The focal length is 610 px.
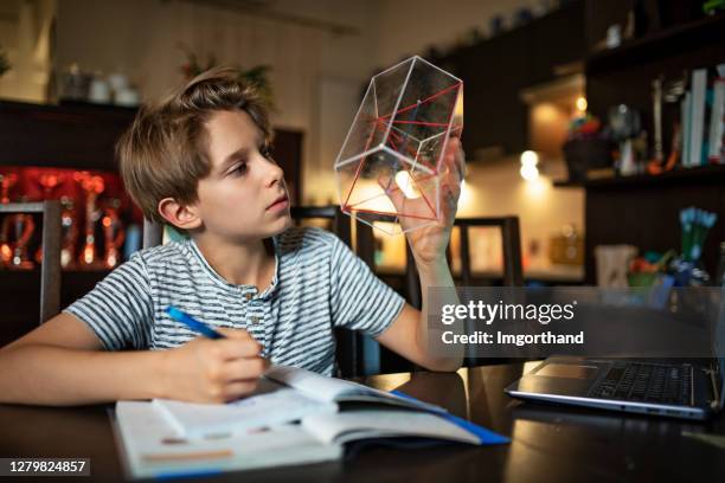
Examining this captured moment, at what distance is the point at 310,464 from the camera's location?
1.61 ft

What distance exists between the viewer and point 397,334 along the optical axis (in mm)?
1057

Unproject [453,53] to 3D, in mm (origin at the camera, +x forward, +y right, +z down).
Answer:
(4082, 604, -1251)

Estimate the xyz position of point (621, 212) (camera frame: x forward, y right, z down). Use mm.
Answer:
(2162, 914, -102)

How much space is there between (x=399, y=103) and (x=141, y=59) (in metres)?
4.03

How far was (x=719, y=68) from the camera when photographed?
173 cm

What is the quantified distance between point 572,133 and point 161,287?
66.8 inches

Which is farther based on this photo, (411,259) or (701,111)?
(701,111)

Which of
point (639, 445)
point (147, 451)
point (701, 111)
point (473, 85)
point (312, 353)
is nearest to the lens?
point (147, 451)

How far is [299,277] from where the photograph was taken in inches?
41.8

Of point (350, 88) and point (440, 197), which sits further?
point (350, 88)

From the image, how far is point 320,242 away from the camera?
1116 millimetres

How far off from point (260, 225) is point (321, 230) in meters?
0.24

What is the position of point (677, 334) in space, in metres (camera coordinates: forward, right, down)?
(1.36, 0.70, 0.21)

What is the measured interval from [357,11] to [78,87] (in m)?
2.93

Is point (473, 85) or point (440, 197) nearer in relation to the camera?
point (440, 197)

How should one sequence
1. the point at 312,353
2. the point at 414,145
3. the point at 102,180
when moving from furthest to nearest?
the point at 102,180, the point at 312,353, the point at 414,145

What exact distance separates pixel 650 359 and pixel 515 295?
0.87ft

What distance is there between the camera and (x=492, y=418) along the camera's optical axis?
657 millimetres

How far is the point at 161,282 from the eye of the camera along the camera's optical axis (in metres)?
0.94

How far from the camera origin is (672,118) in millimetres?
1982

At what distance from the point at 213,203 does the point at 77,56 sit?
12.0 ft

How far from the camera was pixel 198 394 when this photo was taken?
23.1 inches
